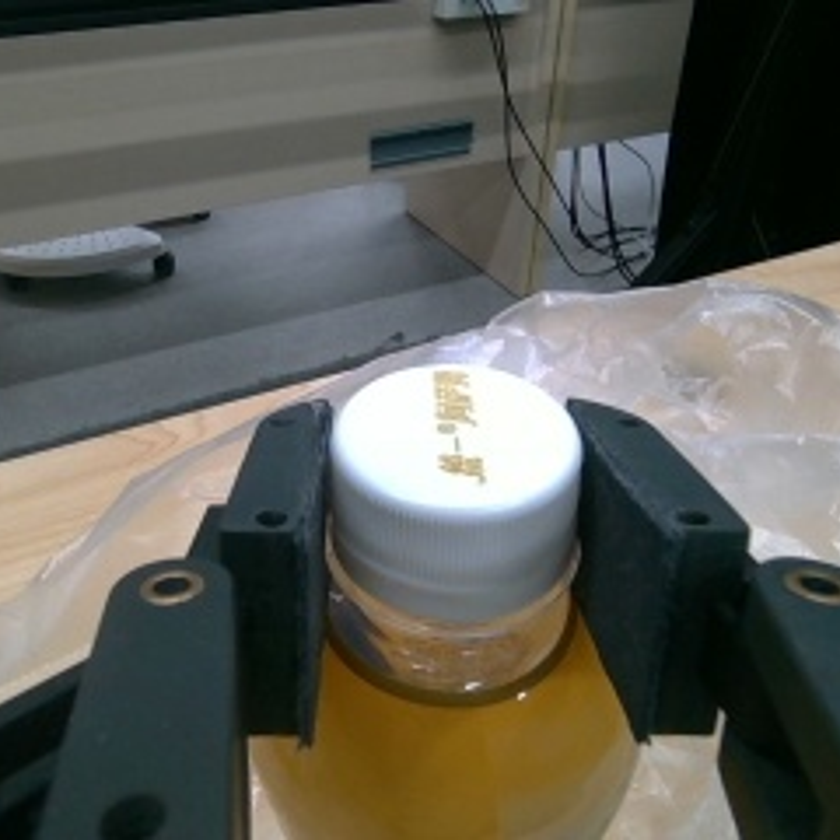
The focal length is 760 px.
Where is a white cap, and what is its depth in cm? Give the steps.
Location: (456, 453)
Edge pixels: (334, 493), (575, 493)
Size in pixels = 575 - 334 = 241 px
True size ≈ 2.6 cm
Depth = focal length * true size / size in pixels = 760 * 2.6 / 241 = 8.2 cm
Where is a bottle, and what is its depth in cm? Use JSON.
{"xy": [474, 743], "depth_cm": 7.9}
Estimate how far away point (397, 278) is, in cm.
181.0
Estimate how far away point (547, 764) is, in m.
0.080
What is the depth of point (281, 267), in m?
1.860
